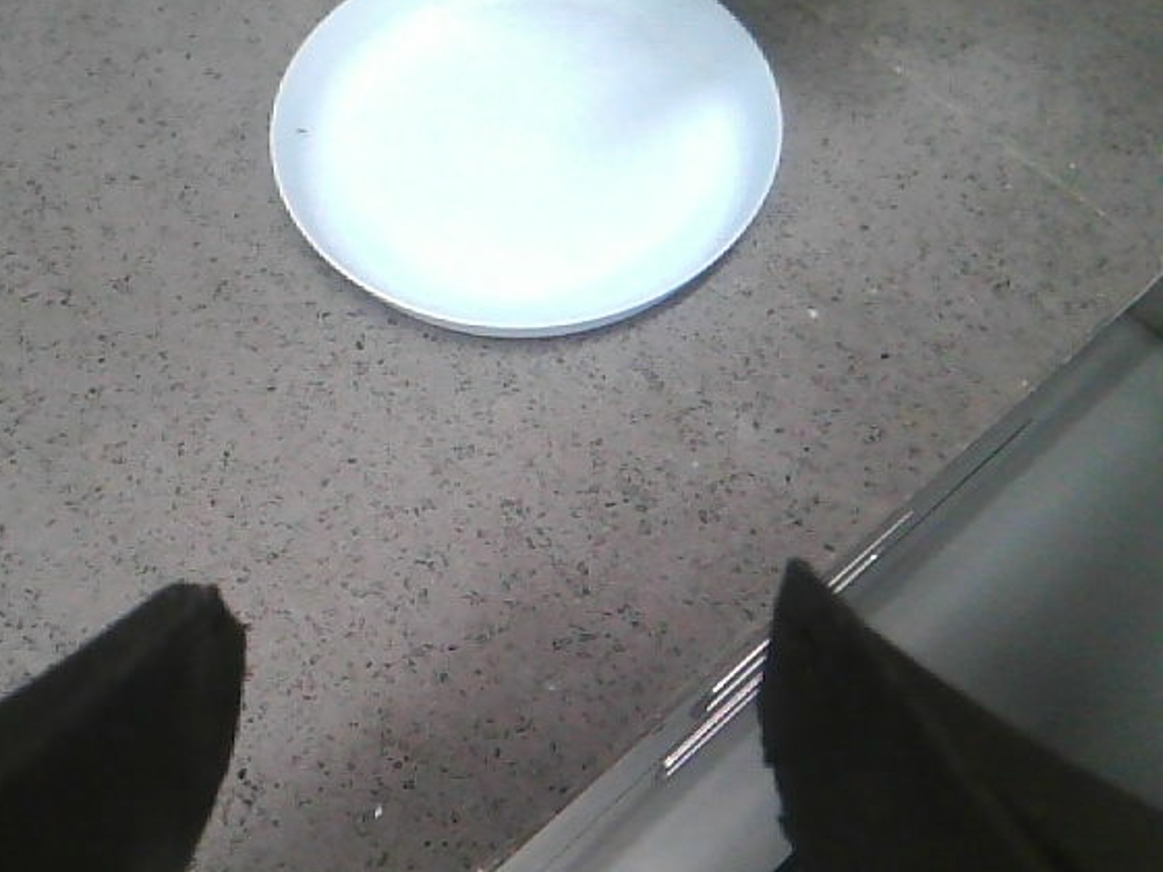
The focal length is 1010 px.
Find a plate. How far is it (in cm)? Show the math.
Location: (521, 154)
Edge pixels: (272, 157), (778, 157)
Apparent size = 778 - 272 = 506 px
Real size ≈ 17.9 cm
Depth = focal length · real size / apparent size = 1010 · 17.9 / 506 = 35.7 cm
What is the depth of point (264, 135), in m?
0.394
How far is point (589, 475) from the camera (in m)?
0.323
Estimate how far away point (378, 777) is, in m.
0.285
